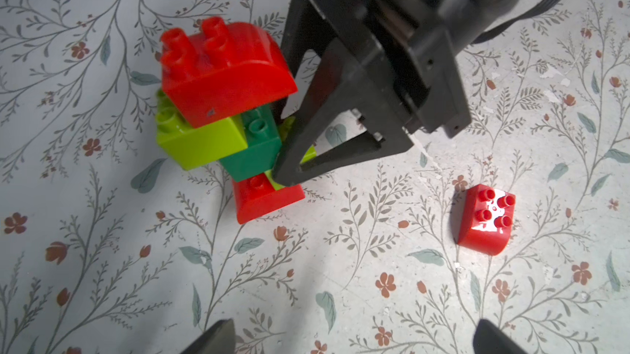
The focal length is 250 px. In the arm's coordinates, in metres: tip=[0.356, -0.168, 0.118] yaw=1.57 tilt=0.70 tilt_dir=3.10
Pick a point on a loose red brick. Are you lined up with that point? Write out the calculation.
Loose red brick: at (484, 220)
Where the gripper would land if lowered straight down: (345, 291)
Error right in the image ≈ 0.107 m
Error up in the image ≈ 0.051 m
Image right, in the arm's axes = (cos(yaw), sin(yaw)) = (cos(1.57), sin(1.57)) = (0.001, 1.000)
Image up, in the arm's axes = (-sin(yaw), cos(yaw)) = (-1.000, 0.001)
Move = error right × image right + error up × image up = 0.107 × (0.001, 1.000) + 0.051 × (-1.000, 0.001) = (-0.051, 0.107) m
Goal = tip + move = (0.356, -0.168) + (-0.051, 0.107) = (0.305, -0.061) m
Length of the move = √((-0.051)² + 0.107²) = 0.119 m
Lined up (within 0.02 m)? 0.119 ≥ 0.02, so no
